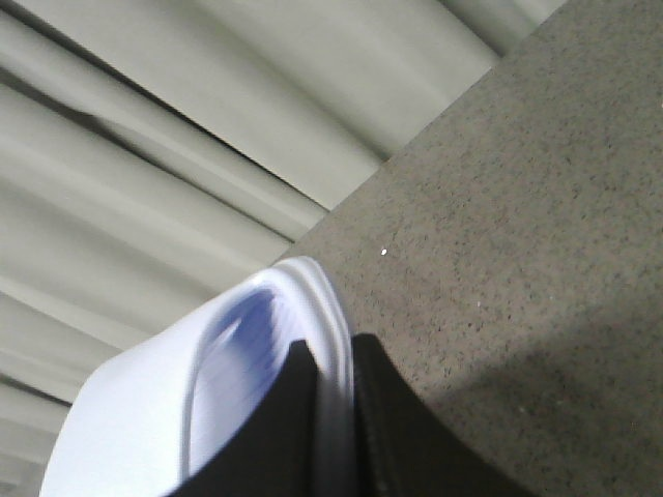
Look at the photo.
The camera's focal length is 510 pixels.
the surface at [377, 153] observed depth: 609 millimeters
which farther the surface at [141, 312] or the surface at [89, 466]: the surface at [141, 312]
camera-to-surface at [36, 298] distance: 745 millimeters
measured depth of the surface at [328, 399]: 90 millimeters
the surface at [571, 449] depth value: 263 millimeters
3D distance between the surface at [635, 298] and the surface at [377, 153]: 373 millimeters
